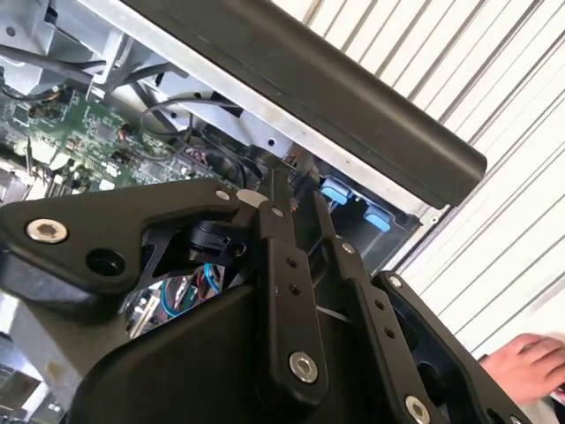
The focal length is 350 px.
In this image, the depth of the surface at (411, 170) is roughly 0.186 metres.
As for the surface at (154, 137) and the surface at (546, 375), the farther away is the surface at (546, 375).
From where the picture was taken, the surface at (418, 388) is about 0.074 metres away.
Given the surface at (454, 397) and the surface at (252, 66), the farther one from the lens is the surface at (252, 66).
